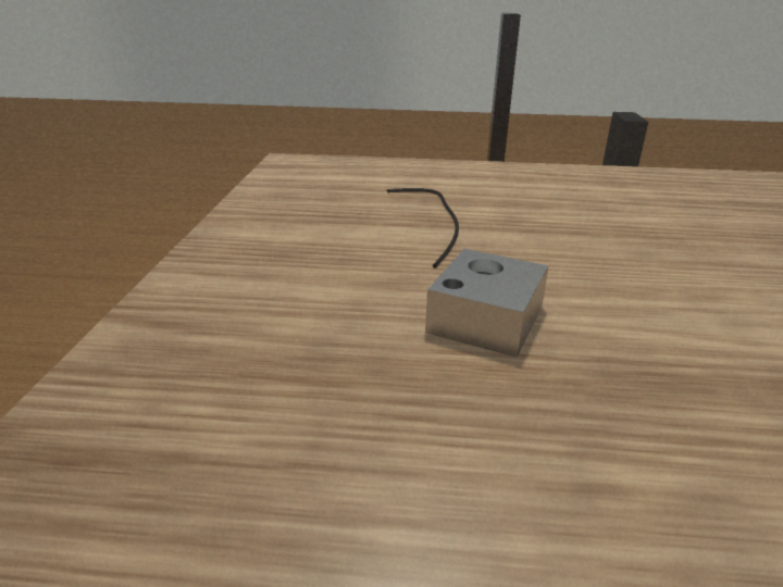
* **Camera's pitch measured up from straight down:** 61°
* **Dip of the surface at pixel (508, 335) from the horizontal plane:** 90°
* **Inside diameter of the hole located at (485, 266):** 34mm
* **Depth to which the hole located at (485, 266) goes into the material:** 14mm
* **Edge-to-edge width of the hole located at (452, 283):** 20mm
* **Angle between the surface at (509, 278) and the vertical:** 90°
